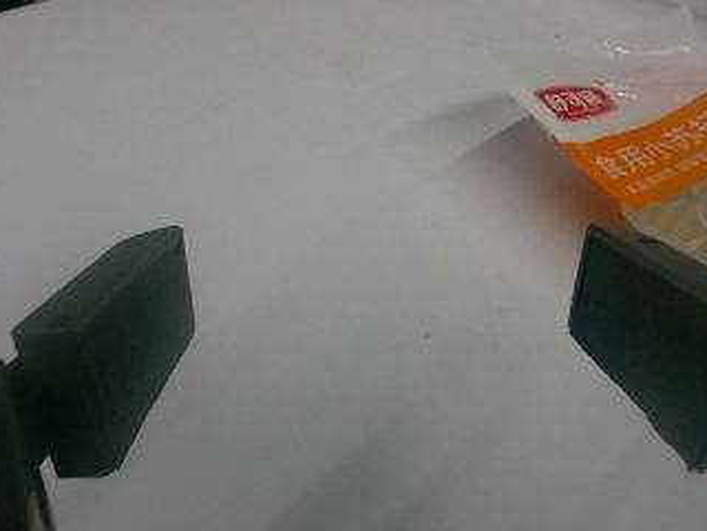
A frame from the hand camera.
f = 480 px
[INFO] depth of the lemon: lemon not found
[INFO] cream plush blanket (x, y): not in the image
[INFO] depth at pixel column 332, row 441: 141 millimeters
[INFO] the packet/pixel column 217, row 408 closer to camera: pixel column 217, row 408
